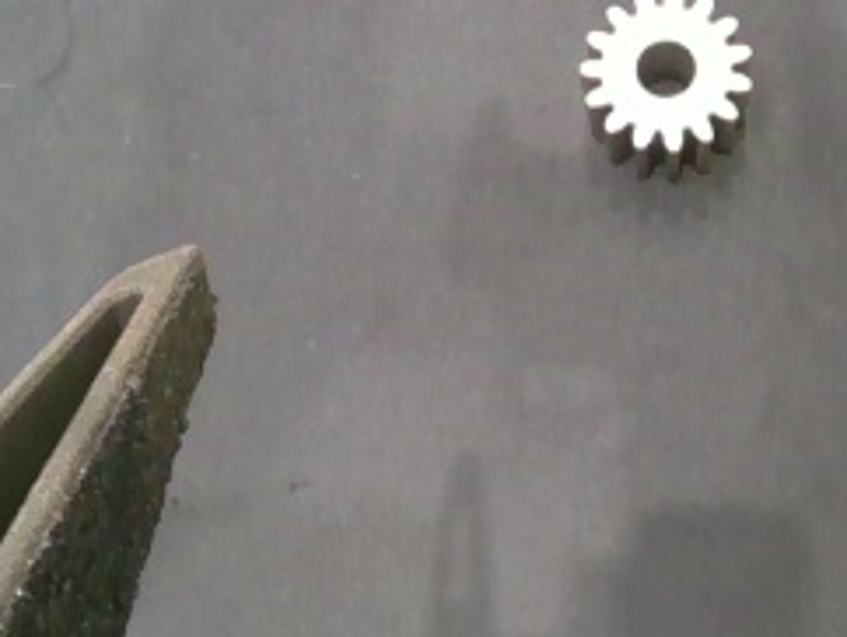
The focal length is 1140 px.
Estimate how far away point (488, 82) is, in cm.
30.7
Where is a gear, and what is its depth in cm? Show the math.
Position in the image: (663, 82)
Edge pixels: (586, 82), (750, 82)
Size in pixels = 750 - 586 = 164 px
Actual size ≈ 4.0 cm
Distance from the camera = focal length * actual size / size in pixels = 1140 * 4.0 / 164 = 27.8 cm
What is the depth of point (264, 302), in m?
0.305
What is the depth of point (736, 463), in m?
0.288
